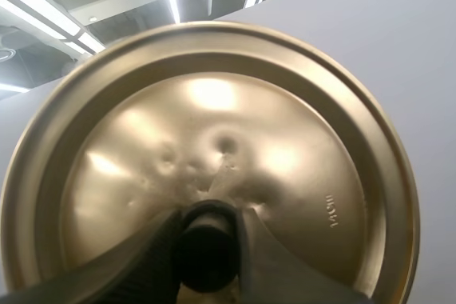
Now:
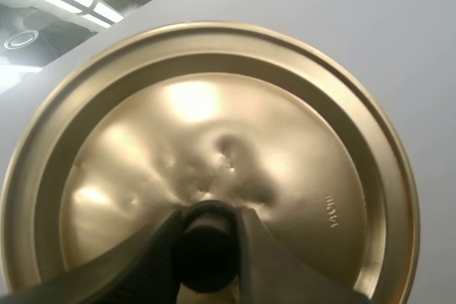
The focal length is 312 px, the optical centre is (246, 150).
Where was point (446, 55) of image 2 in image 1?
[414, 136]
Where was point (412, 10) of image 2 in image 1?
[385, 90]
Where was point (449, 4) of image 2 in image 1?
[417, 90]
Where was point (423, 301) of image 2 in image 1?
out of view
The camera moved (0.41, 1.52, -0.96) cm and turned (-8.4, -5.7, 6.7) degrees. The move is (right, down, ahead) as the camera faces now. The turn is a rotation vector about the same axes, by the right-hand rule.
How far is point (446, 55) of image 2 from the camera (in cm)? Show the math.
Same point in image 1: (414, 136)
Lens distortion: small
Without the rotation = (414, 136) rotated by (8.4, 5.7, -6.7) degrees = (455, 64)
Disparity in x = 455 - 446 = 9 px, too small to triangulate
Depth ~ 40.3 cm
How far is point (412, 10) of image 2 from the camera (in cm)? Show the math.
Same point in image 1: (385, 90)
Lens distortion: small
Without the rotation = (385, 90) rotated by (8.4, 5.7, -6.7) degrees = (420, 17)
Disparity in x = 420 - 412 = 8 px, too small to triangulate
Depth ~ 41.6 cm
